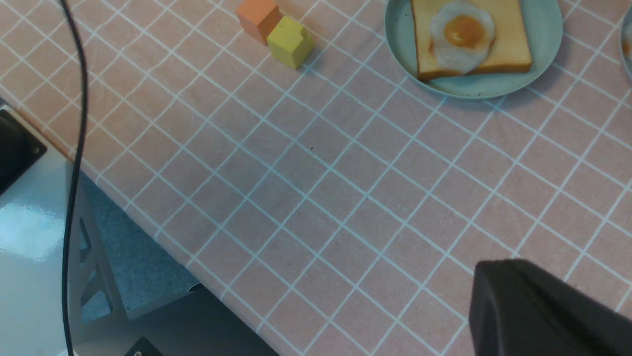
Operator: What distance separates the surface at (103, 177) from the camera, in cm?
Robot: 49.7 centimeters
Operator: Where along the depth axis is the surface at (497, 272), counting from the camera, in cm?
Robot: 10.0 centimeters
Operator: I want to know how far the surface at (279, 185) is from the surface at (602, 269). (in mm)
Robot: 317 millimeters
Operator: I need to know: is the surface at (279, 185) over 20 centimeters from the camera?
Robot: yep
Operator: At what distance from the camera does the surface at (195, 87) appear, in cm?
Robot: 52.0 centimeters
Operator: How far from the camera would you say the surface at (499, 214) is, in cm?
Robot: 43.6 centimeters
